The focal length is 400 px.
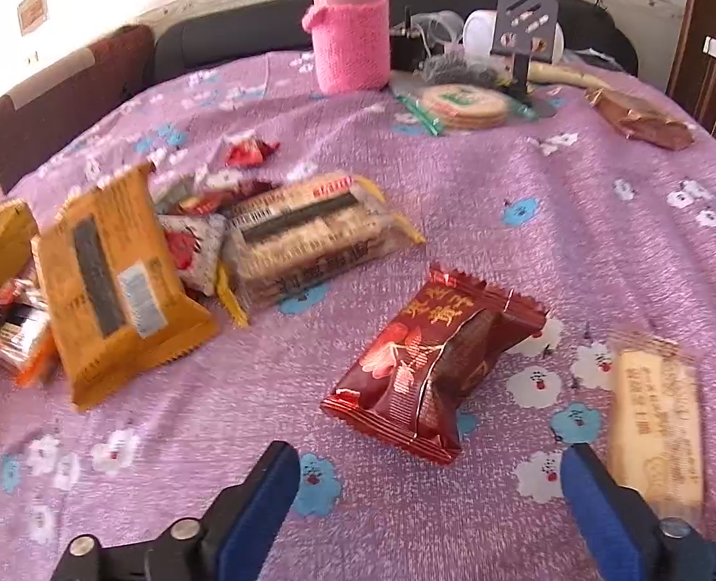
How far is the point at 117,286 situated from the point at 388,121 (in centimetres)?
24.7

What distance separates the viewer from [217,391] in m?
0.152

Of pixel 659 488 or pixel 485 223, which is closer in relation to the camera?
pixel 659 488

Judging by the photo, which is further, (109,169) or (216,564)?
(109,169)

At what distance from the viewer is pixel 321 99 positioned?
1.242ft

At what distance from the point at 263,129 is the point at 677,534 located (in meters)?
0.360

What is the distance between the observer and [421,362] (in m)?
0.114

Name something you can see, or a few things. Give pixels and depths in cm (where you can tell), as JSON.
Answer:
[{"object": "long orange packet", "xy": [116, 283], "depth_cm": 15.6}, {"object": "dark red snack packet", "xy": [433, 361], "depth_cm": 11.2}, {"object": "brown wrapper", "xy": [641, 120], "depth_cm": 26.6}, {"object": "pink-sleeved flask", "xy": [351, 22], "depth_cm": 32.7}, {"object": "pale clear-wrapped biscuit bar", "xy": [658, 420]}]

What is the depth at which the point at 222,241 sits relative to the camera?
0.633 ft

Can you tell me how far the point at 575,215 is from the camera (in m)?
0.203

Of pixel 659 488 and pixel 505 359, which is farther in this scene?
pixel 505 359

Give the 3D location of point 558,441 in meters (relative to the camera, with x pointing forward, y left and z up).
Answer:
(0.119, -0.068, -0.052)

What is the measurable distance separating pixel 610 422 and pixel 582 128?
0.278 meters

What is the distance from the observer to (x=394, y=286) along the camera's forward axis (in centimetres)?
18.0

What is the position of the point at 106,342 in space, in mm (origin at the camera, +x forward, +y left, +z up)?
(151, 112, -18)

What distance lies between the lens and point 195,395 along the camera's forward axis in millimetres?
151

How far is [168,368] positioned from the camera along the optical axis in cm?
16.3

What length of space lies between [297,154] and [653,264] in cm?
24.8
